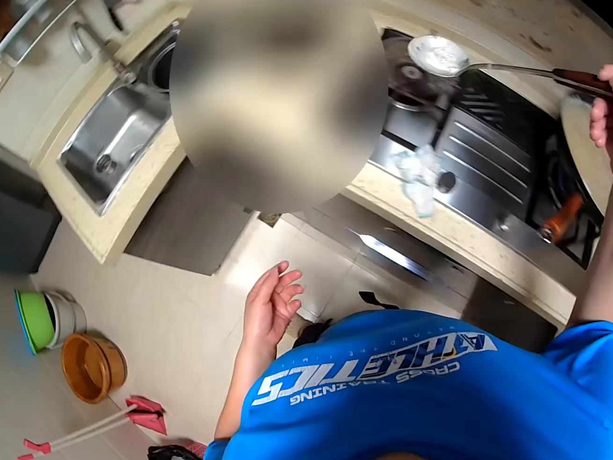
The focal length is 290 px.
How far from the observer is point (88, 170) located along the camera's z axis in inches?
30.00

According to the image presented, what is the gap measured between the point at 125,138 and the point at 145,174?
440mm

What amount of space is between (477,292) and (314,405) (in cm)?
119.9

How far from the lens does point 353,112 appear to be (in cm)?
67.0

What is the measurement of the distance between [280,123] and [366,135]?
220mm

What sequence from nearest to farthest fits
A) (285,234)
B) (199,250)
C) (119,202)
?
(119,202), (199,250), (285,234)

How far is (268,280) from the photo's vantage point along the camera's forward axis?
16.25 inches

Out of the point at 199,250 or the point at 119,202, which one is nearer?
the point at 119,202

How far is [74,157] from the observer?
0.729m

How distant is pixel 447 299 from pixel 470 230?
2.869ft

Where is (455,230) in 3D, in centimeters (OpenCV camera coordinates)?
(29.3, 0.3, 51.6)

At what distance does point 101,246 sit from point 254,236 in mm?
836

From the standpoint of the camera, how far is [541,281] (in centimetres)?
47.4

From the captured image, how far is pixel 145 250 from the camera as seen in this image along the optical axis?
0.721 metres

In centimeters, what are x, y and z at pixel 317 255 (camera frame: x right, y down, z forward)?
(5.5, 12.3, 140.5)

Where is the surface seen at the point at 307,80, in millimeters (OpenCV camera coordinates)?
(2, -361, 635)

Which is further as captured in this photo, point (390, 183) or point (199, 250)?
point (199, 250)

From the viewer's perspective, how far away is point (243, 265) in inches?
53.41

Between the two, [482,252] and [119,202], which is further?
[119,202]

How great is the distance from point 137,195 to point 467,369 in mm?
693

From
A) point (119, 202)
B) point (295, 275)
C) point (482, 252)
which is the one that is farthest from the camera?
point (119, 202)

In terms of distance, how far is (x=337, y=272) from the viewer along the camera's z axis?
1.294 m

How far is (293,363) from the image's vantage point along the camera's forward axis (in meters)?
0.271
